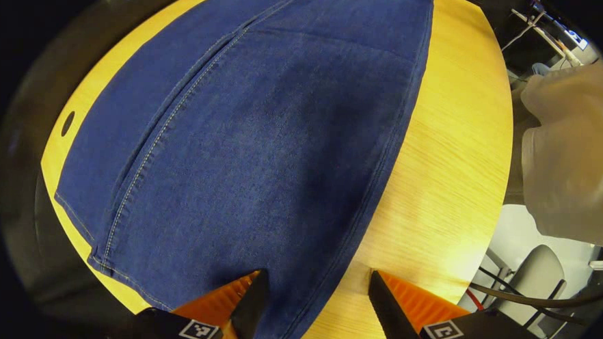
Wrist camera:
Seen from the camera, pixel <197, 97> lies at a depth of 16.8 cm.
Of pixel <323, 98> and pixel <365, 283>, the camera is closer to pixel <365, 283>.
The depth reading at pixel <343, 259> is 12.4 cm.
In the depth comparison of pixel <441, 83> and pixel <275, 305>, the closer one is pixel <275, 305>.
